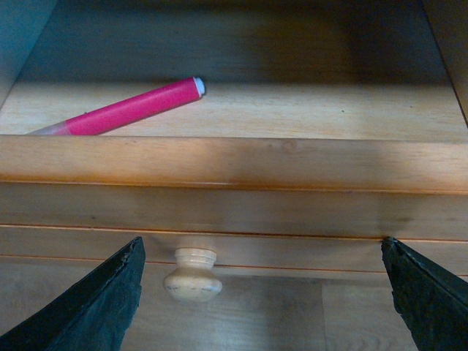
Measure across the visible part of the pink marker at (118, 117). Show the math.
Actual size ≈ 1.4 cm
Endpoints: (114, 103), (122, 126)
Size in pixels = √((122 - 114)² + (126 - 103)²) = 24 px
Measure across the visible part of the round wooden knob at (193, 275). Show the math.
Actual size ≈ 1.9 cm
Endpoints: (193, 248), (193, 300)
Size in pixels = 300 - 248 = 52 px
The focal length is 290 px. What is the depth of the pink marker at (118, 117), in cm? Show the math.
Depth = focal length × actual size / size in pixels = 290 × 1.4 / 24 = 16.9 cm
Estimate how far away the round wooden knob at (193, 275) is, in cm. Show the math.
Depth = focal length × actual size / size in pixels = 290 × 1.9 / 52 = 10.6 cm
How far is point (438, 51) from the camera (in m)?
0.214
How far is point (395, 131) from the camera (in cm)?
18.2
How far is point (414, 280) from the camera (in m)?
0.080
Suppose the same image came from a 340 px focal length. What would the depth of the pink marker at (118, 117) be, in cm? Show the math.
Depth = focal length × actual size / size in pixels = 340 × 1.4 / 24 = 19.8 cm
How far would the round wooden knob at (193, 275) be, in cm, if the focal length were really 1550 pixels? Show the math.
Depth = focal length × actual size / size in pixels = 1550 × 1.9 / 52 = 56.6 cm
